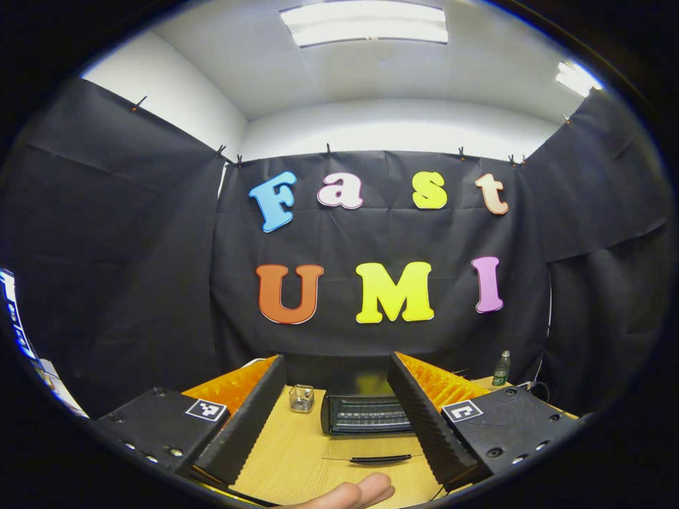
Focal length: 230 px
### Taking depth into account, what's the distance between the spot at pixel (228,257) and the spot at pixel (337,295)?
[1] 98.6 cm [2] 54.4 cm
[2] 54.4 cm

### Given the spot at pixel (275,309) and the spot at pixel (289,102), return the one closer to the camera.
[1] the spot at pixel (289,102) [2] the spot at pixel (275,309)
[2] the spot at pixel (275,309)

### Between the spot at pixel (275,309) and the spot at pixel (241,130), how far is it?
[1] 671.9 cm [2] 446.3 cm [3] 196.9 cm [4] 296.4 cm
[3] 196.9 cm

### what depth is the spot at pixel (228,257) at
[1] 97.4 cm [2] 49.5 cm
[1] 97.4 cm

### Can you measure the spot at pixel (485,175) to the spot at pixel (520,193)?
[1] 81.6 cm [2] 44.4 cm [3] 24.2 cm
[3] 24.2 cm

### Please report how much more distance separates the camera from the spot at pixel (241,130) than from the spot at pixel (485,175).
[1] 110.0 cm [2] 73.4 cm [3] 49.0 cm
[2] 73.4 cm

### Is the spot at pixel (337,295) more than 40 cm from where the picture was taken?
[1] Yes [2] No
[1] Yes

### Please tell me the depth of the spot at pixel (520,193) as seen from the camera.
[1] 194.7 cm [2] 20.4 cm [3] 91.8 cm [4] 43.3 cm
[3] 91.8 cm

